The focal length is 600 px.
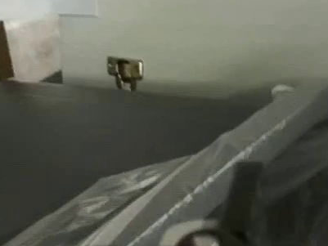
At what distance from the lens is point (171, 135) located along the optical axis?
0.380 m

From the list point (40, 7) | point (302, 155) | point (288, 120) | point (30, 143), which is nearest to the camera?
point (288, 120)

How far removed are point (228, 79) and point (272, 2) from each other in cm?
8.2

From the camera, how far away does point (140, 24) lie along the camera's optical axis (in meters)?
0.595

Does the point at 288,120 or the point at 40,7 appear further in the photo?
the point at 40,7

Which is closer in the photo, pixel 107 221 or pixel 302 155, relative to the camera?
pixel 107 221

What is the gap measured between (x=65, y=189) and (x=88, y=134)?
0.259 feet

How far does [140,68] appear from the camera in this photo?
1.979 feet

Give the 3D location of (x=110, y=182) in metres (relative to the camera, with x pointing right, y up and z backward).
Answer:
(-0.027, -0.031, -0.329)

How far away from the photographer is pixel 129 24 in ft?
2.003

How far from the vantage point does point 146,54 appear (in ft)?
1.951

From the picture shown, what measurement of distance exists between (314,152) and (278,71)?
0.100 metres

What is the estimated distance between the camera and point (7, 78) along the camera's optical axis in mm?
684

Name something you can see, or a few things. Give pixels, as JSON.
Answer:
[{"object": "clear plastic bag", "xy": [217, 171]}]

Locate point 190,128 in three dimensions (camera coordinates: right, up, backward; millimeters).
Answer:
(17, -4, -377)

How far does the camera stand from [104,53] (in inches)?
25.78

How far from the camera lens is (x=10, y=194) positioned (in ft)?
1.271

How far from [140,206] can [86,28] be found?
42.5cm
